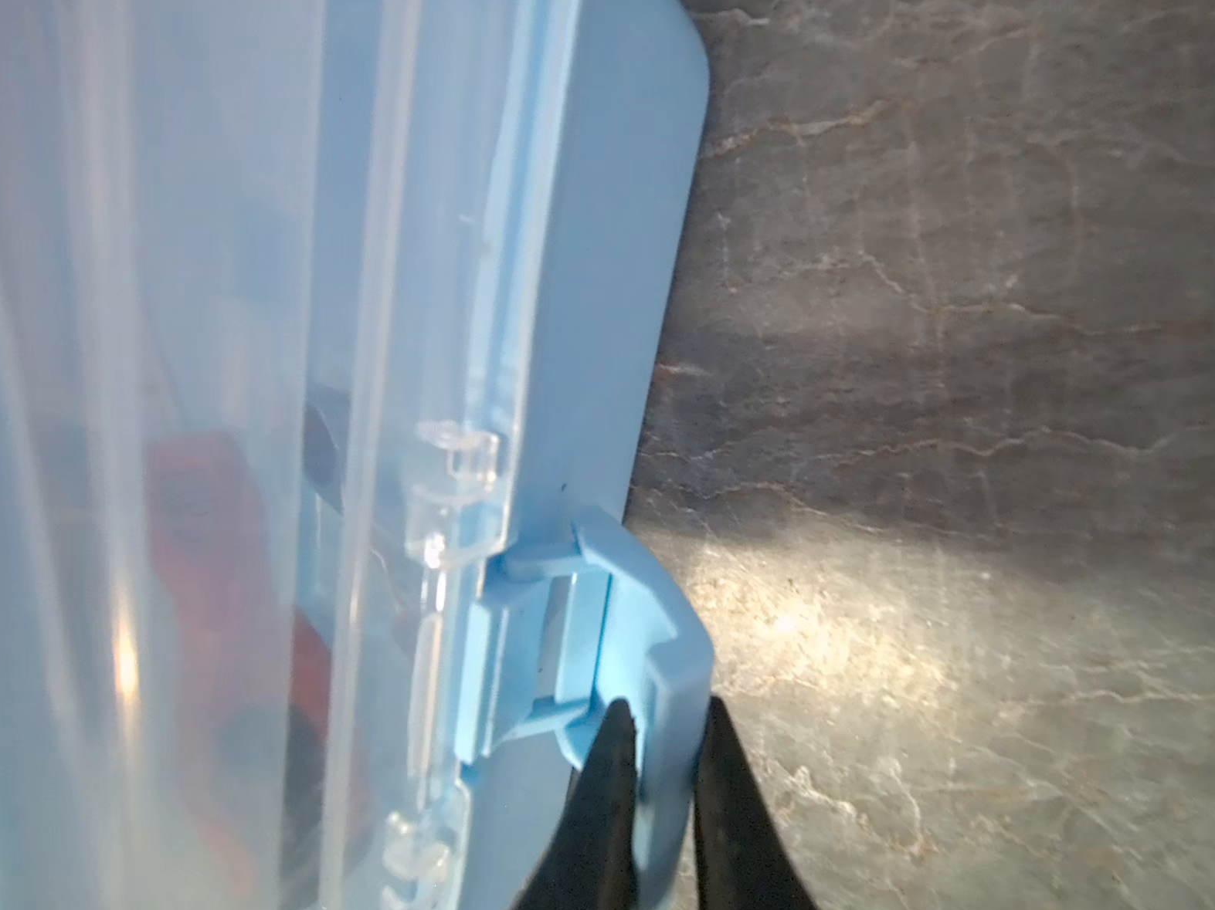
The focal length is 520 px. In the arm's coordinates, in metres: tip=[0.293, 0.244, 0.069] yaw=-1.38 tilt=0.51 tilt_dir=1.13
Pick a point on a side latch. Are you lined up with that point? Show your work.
Side latch: pixel (636, 613)
Going straight down, the gripper lands at: (741, 598)
Gap right in the image ≈ -0.003 m
Gap up in the image ≈ 0.023 m, ignoring height (the point only appears below the landing spot because of the viewpoint)
Image right, in the arm's axes = (cos(yaw), sin(yaw)) = (cos(-1.38), sin(-1.38)) = (0.190, -0.982)
Image up, in the arm's axes = (-sin(yaw), cos(yaw)) = (0.982, 0.190)
Move = gap right * image right + gap up * image up = -0.003 * (0.190, -0.982) + 0.023 * (0.982, 0.190) = (0.022, 0.007) m
New position = tip + move = (0.293, 0.244) + (0.022, 0.007) = (0.315, 0.251) m
Length of the move = sqrt(0.022^2 + 0.007^2) = 0.023 m
Lined up (within 0.02 m)? 0.023 >= 0.02, so no
